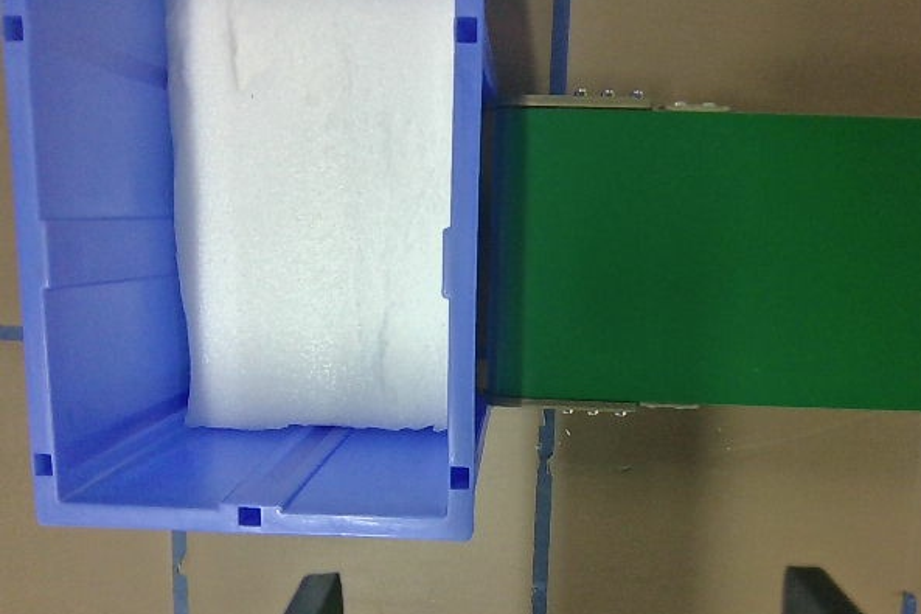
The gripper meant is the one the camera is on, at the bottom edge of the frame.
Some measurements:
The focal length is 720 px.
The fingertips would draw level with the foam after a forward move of 0.254 meters.
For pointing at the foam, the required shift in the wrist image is up.
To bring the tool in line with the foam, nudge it left.
